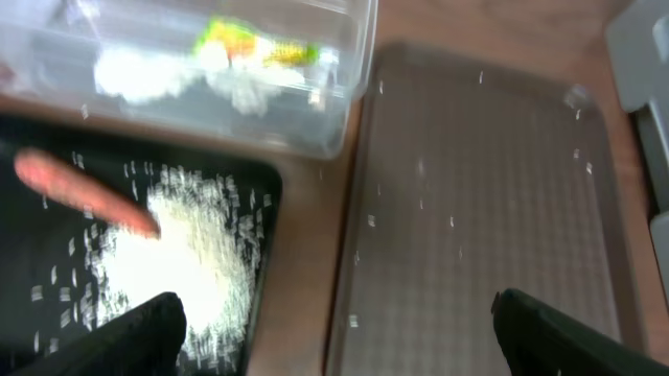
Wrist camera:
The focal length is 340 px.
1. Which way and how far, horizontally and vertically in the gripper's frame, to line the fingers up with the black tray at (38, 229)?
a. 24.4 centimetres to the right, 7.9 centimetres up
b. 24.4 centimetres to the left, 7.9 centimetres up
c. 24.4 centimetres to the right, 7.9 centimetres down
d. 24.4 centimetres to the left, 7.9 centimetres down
d.
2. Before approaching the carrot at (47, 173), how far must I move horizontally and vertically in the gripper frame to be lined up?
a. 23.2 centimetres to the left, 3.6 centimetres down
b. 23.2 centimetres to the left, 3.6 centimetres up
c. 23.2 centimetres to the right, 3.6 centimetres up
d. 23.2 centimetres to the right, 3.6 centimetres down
a.
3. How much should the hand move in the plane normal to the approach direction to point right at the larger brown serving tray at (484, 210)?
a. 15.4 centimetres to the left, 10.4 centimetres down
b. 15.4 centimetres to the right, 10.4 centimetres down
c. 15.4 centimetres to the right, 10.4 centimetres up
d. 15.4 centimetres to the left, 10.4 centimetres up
b.
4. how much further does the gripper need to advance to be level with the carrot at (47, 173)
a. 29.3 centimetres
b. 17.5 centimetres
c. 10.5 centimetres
b.
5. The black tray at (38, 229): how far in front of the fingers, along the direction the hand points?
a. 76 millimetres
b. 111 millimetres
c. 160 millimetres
c.
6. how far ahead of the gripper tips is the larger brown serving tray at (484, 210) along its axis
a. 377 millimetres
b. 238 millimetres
b.
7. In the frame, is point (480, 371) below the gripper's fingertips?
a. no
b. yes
b.
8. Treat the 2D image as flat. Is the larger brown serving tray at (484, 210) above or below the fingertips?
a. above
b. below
a.
